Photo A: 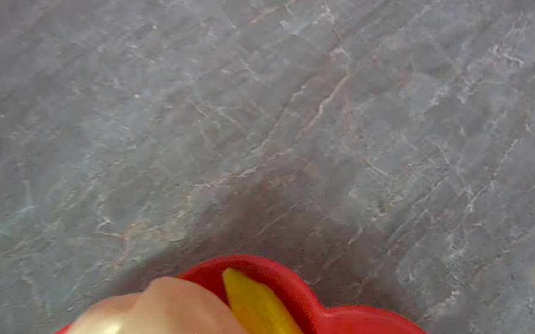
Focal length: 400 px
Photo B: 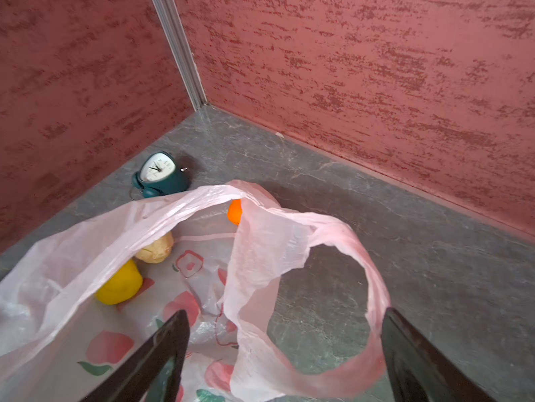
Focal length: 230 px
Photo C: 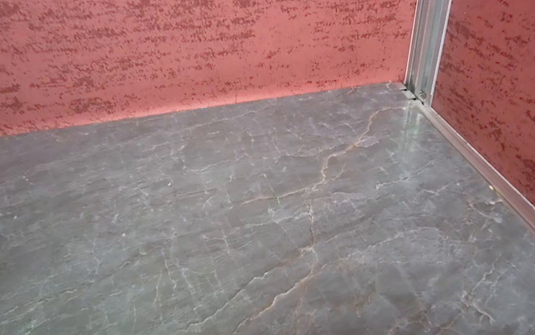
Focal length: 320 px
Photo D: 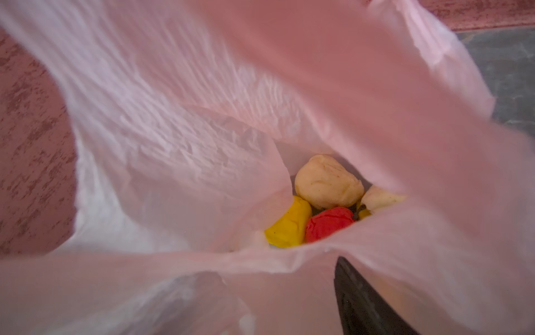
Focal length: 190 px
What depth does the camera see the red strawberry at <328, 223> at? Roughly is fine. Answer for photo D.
21cm
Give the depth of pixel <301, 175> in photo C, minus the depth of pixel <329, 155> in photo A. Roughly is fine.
5cm
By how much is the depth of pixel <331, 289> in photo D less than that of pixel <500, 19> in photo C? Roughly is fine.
15cm
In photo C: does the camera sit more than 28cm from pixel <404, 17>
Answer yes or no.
Yes
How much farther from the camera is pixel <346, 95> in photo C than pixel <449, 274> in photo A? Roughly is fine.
22cm
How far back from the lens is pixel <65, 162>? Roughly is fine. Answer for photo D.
35cm
